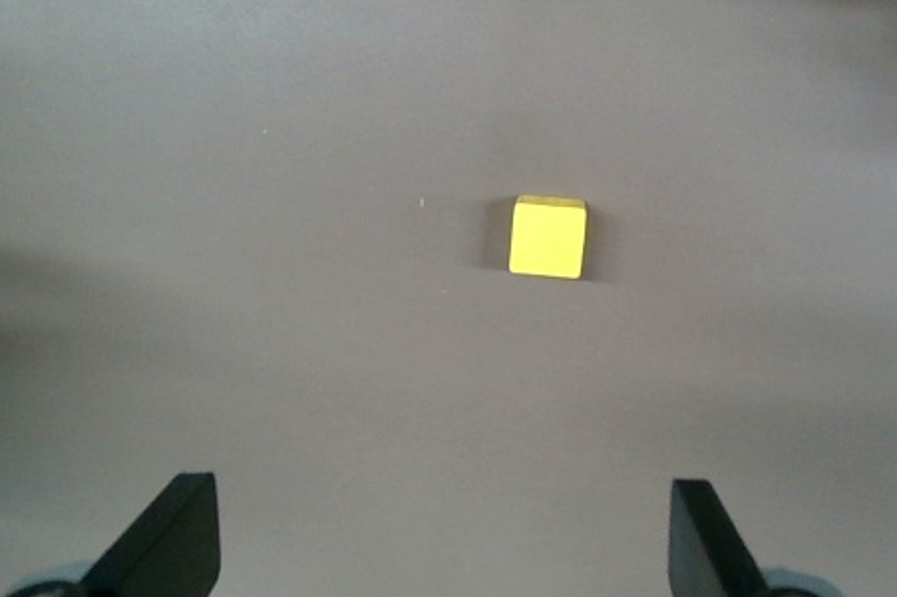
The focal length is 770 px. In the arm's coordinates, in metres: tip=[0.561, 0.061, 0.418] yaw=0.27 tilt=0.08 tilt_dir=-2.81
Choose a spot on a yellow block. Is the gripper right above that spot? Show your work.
Yellow block: at (547, 225)
Where the gripper would land: (526, 238)
Error right in the picture ≈ 0.015 m
Error up in the picture ≈ 0.009 m
Picture right, in the arm's axes = (cos(yaw), sin(yaw)) = (cos(0.27), sin(0.27)) = (0.964, 0.267)
Picture up, in the arm's axes = (-sin(yaw), cos(yaw)) = (-0.267, 0.964)
Move = error right × picture right + error up × picture up = 0.015 × (0.964, 0.267) + 0.009 × (-0.267, 0.964) = (0.012, 0.013) m
Target = tip + move = (0.561, 0.061) + (0.012, 0.013) = (0.573, 0.074) m
Distance to move = √(0.012² + 0.013²) = 0.018 m
Lined up (within 0.02 m)? 0.018 < 0.02, so yes
